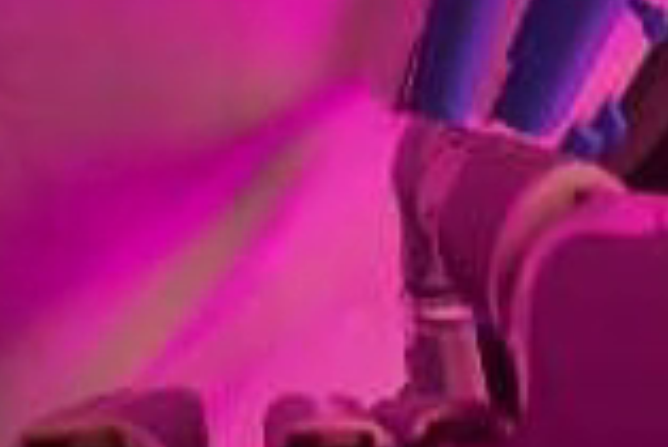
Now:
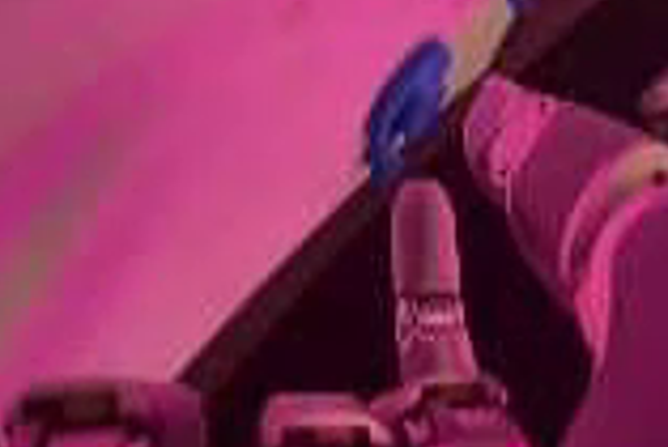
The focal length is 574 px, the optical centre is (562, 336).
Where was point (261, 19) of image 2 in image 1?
[337, 298]
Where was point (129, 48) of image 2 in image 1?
[232, 352]
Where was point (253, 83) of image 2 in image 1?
[328, 341]
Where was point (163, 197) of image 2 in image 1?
[251, 438]
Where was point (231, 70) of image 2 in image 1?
[311, 339]
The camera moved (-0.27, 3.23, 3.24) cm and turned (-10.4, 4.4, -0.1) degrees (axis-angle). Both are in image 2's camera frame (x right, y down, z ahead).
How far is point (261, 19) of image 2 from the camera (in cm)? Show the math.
In image 1: (337, 298)
Lens distortion: too large to triangulate
Depth ~ 15.1 cm
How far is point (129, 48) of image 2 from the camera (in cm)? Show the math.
In image 1: (232, 352)
Lens distortion: too large to triangulate
Depth ~ 10.8 cm
